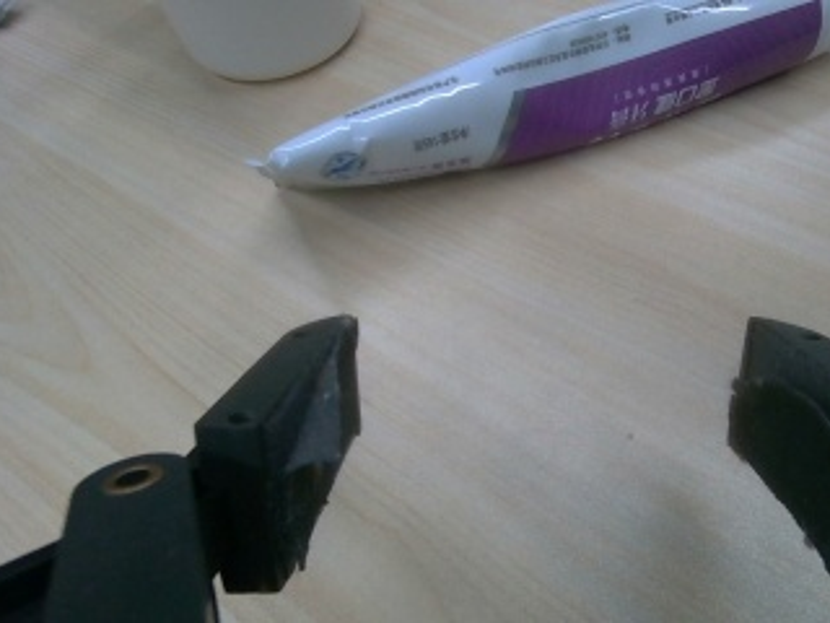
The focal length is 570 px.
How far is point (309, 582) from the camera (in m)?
0.122
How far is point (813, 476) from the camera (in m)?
0.077
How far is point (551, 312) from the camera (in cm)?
15.2
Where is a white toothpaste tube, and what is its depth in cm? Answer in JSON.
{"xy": [618, 66], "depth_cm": 16.4}
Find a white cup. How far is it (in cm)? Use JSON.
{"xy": [255, 40], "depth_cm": 19.6}
